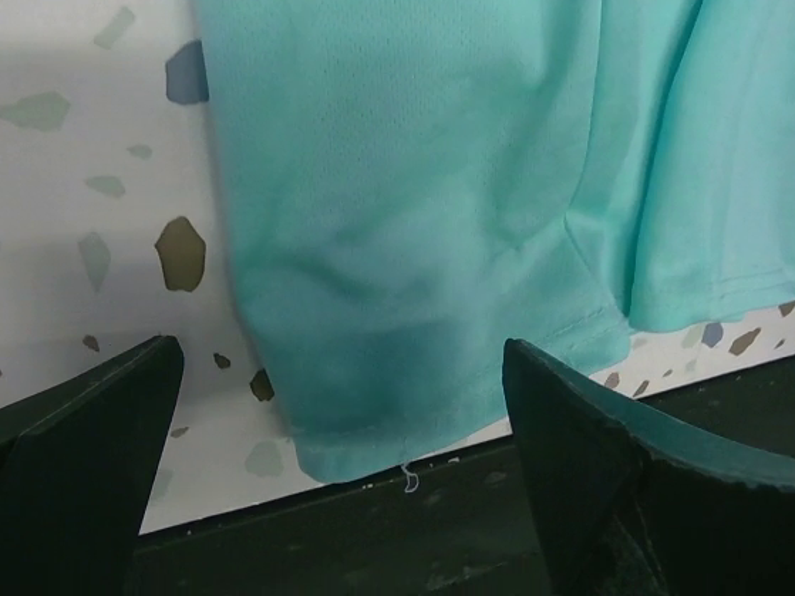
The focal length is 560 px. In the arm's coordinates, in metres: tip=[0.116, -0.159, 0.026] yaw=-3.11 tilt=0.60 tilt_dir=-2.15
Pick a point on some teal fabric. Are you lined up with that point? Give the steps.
Teal fabric: pixel (501, 125)
Going straight down, the gripper lands at: (326, 330)
Gap right in the image ≈ 0.053 m
Gap up in the image ≈ 0.055 m
Image right, in the arm's axes = (cos(yaw), sin(yaw)) = (cos(-3.11), sin(-3.11)) = (-1.000, -0.032)
Image up, in the arm's axes = (-sin(yaw), cos(yaw)) = (0.032, -1.000)
Move = gap right * image right + gap up * image up = 0.053 * (-1.000, -0.032) + 0.055 * (0.032, -1.000) = (-0.051, -0.057) m
New position = tip + move = (0.116, -0.159) + (-0.051, -0.057) = (0.065, -0.216) m
Length of the move = sqrt((-0.051)^2 + (-0.057)^2) = 0.076 m
Lined up (within 0.02 m)? 0.076 >= 0.02, so no
